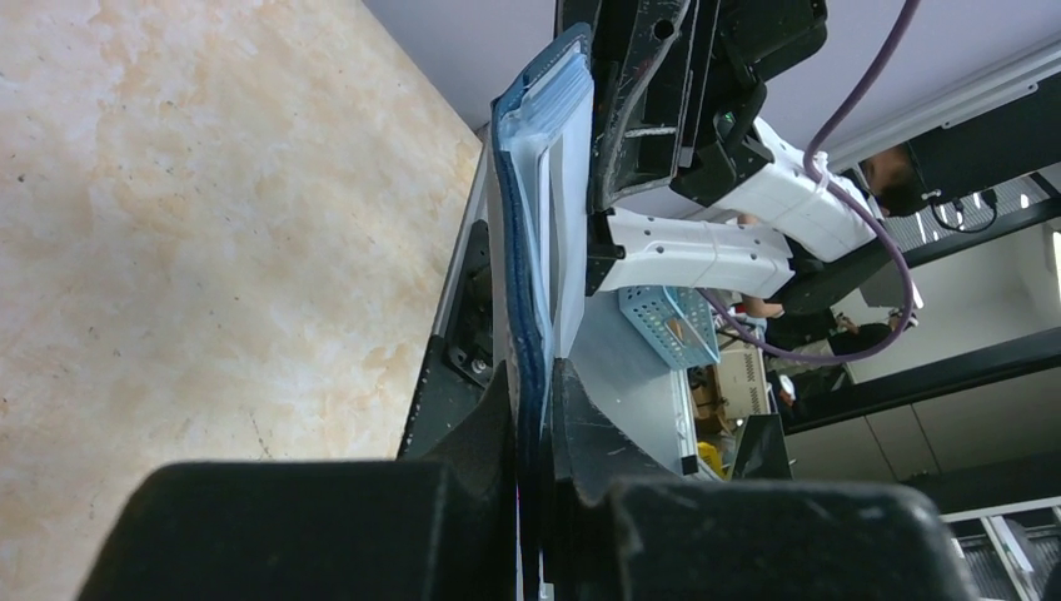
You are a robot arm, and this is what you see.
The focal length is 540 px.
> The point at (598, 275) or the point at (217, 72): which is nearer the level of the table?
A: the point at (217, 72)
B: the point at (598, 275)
A
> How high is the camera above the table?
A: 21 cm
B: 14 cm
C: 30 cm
C
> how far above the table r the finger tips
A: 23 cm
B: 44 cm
A
